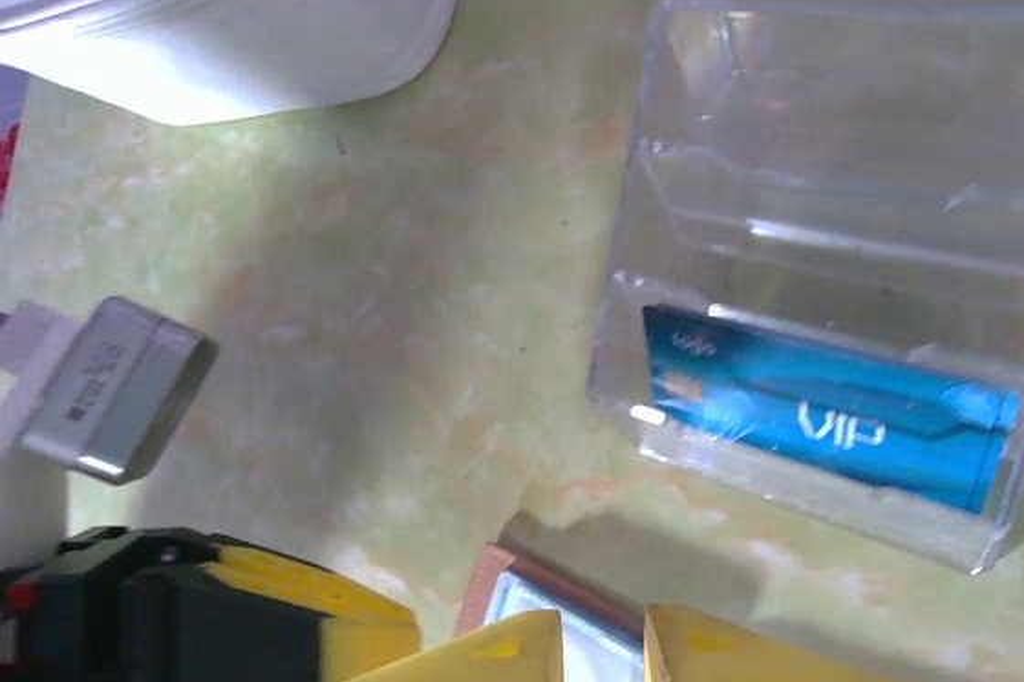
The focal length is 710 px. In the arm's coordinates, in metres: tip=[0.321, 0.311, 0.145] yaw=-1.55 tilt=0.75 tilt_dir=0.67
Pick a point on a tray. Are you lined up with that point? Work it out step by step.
Tray: at (878, 125)
Going straight down, the gripper lands at: (824, 537)
Gap right in the picture ≈ 0.024 m
Gap up in the picture ≈ 0.118 m
Picture right, in the arm's axes = (cos(yaw), sin(yaw)) = (cos(-1.55), sin(-1.55)) = (0.021, -1.000)
Picture up, in the arm's axes = (-sin(yaw), cos(yaw)) = (1.000, 0.021)
Move = gap right × picture right + gap up × picture up = 0.024 × (0.021, -1.000) + 0.118 × (1.000, 0.021) = (0.119, -0.022) m
Target = tip + move = (0.321, 0.311) + (0.119, -0.022) = (0.440, 0.289) m
Length of the move = √(0.119² + (-0.022)²) = 0.121 m
Lined up (within 0.02 m)? 0.121 ≥ 0.02, so no
